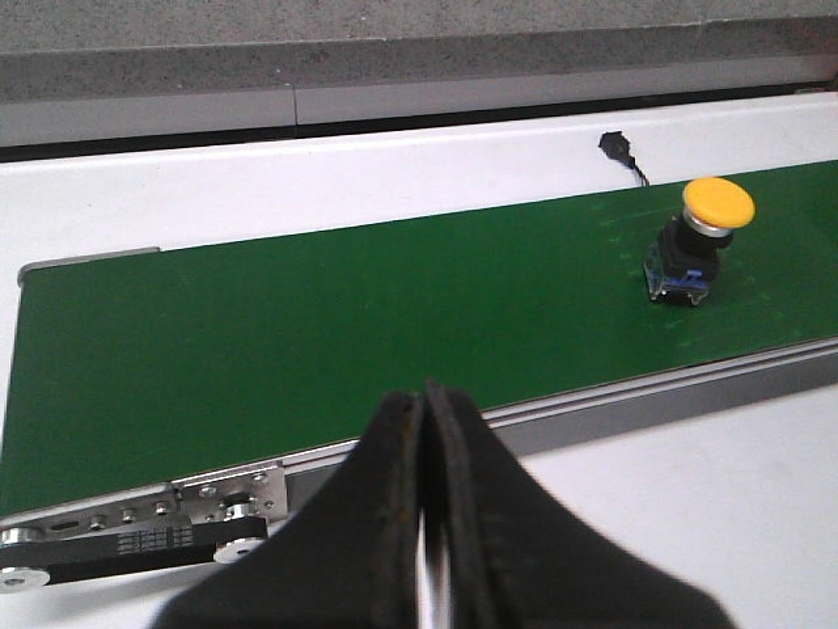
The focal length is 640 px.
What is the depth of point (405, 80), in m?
0.560
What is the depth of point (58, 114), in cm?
51.2
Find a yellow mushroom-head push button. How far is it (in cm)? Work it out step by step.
Location: (682, 262)
Opposite edges: (663, 299), (730, 182)
Span in the image = √((730 - 663)² + (299 - 182)²) = 135 px
Real span ≈ 7.8 cm
Depth = focal length × real span / span in the image = 640 × 7.8 / 135 = 37.0 cm
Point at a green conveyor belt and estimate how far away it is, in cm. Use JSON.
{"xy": [173, 363], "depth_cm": 34.4}
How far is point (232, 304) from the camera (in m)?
0.373
